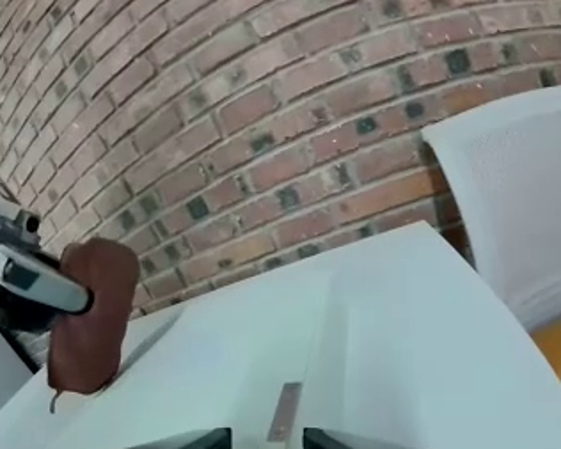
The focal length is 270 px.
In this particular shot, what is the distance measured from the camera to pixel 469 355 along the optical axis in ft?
0.53

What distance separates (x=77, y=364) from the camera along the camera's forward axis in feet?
0.62

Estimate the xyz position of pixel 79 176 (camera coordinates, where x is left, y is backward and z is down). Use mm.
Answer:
(477, -572, -141)

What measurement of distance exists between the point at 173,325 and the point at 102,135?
0.44 m

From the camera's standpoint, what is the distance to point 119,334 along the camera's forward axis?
0.22m

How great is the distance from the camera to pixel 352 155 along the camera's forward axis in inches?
18.57

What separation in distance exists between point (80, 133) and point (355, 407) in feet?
2.39

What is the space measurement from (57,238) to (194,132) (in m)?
0.52

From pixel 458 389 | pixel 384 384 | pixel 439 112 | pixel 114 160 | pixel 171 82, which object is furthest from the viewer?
pixel 114 160

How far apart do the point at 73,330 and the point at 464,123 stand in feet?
1.88

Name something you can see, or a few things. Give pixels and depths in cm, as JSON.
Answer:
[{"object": "cloth", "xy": [94, 316], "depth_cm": 20.1}]

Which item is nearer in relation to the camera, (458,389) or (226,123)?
(458,389)

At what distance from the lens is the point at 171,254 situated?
58.7 cm

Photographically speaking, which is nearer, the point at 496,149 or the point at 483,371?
the point at 483,371

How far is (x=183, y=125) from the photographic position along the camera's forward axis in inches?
19.90

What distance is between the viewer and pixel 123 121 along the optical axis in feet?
1.71

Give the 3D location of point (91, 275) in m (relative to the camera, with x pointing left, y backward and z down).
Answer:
(0.172, -0.211, 0.038)

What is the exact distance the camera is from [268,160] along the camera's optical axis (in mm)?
498
